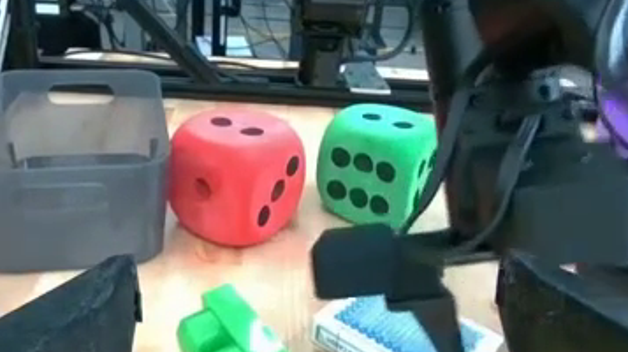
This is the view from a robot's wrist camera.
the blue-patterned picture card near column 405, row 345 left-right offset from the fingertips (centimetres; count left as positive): -6.2
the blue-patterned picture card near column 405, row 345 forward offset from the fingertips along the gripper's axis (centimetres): 17.1
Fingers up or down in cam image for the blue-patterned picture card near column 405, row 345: down
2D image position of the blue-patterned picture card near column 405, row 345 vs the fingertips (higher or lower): lower
